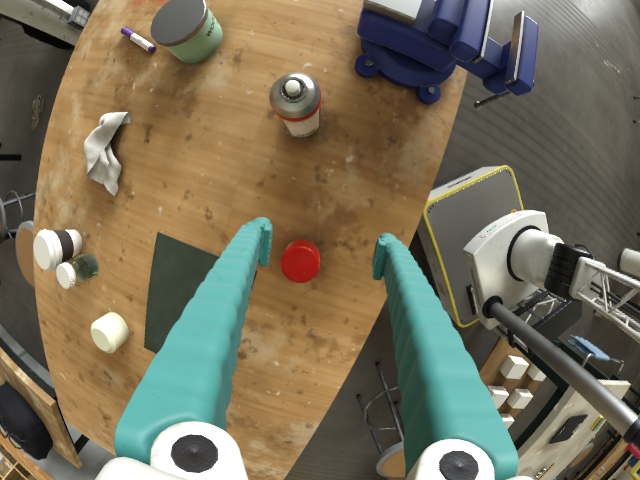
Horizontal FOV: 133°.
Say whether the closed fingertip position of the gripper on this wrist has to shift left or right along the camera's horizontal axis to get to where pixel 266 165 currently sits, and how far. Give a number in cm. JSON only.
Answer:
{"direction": "left", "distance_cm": 9.6}

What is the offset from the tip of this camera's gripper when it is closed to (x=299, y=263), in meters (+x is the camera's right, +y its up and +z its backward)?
(-0.036, -0.030, -0.140)

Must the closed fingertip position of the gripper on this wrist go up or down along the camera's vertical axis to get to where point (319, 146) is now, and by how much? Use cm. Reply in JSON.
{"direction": "up", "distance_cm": 16.8}

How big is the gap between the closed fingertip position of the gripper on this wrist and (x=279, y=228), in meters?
0.20

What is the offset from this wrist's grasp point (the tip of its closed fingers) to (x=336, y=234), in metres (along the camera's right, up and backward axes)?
(0.026, 0.018, -0.183)

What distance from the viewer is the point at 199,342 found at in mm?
80

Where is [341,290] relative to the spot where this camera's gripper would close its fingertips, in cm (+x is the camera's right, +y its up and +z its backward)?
(3.7, -8.6, -20.4)

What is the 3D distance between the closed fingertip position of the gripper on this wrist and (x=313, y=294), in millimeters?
226

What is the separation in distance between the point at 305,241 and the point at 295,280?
0.07 meters

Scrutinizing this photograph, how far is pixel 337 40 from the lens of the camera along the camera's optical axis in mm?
413

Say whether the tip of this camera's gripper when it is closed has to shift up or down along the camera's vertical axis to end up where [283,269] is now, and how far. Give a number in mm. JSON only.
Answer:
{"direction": "down", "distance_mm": 40}

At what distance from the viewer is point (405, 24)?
30.6 centimetres

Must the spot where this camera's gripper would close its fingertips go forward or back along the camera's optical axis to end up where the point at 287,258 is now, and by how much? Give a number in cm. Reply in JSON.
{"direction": "forward", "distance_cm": 13.8}

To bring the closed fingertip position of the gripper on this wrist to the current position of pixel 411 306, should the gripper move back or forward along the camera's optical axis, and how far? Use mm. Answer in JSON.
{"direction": "back", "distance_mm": 168}

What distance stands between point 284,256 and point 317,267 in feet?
0.18

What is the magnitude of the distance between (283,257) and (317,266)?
0.06 meters

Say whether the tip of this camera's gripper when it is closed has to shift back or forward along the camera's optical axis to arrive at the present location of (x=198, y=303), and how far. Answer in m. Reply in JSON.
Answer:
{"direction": "back", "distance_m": 0.198}

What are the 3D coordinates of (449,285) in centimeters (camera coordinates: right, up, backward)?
(57.4, -20.2, -112.1)

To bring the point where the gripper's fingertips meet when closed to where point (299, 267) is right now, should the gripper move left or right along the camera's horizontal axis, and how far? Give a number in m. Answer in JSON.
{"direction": "left", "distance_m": 0.036}

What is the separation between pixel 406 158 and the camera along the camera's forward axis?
1.504ft
